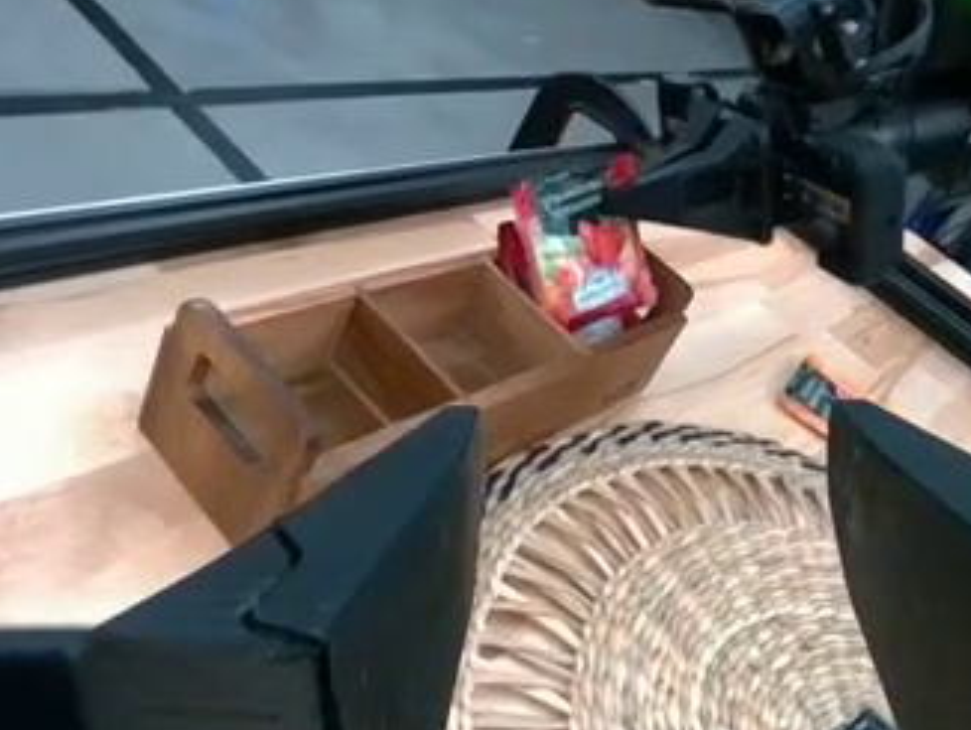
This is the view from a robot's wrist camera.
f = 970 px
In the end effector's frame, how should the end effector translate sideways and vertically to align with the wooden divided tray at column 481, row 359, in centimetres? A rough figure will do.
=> It's 6 centimetres to the left and 13 centimetres down.
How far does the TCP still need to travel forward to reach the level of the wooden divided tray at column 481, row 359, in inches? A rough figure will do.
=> Estimated 13 inches.
